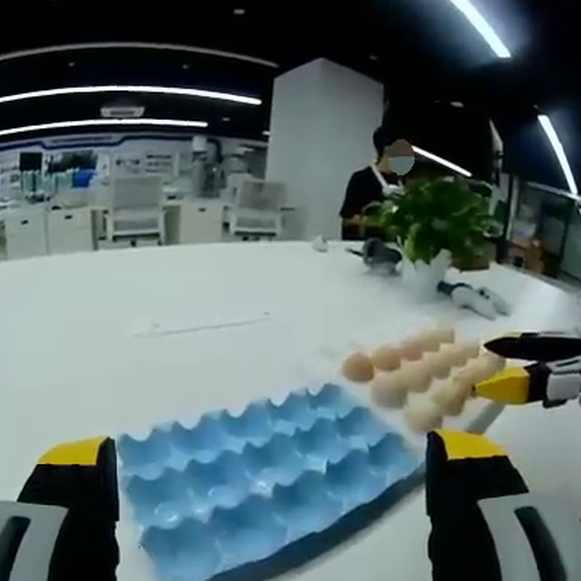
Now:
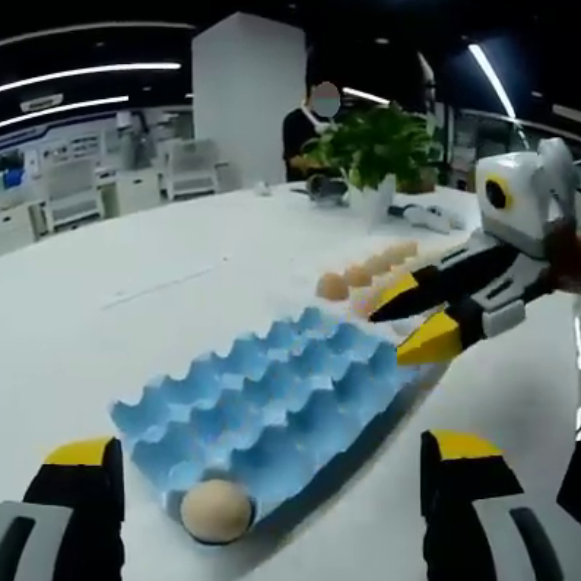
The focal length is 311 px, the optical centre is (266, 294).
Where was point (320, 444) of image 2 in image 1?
[297, 521]
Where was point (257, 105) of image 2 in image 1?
[330, 155]
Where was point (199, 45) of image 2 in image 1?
[280, 85]
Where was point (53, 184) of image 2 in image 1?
[119, 194]
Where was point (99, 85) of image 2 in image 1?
[180, 106]
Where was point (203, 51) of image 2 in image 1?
[284, 92]
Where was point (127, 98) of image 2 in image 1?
[206, 124]
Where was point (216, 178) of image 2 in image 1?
[280, 222]
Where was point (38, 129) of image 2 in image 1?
[114, 136]
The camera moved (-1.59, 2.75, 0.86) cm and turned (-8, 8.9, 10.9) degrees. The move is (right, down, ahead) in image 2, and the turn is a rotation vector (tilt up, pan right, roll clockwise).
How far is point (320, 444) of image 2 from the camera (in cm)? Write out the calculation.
In image 1: (297, 521)
Lens distortion: too large to triangulate
Depth by eye ≈ 19.1 cm
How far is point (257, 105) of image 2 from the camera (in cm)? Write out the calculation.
In image 1: (330, 155)
Lens distortion: too large to triangulate
Depth by eye ≈ 284.9 cm
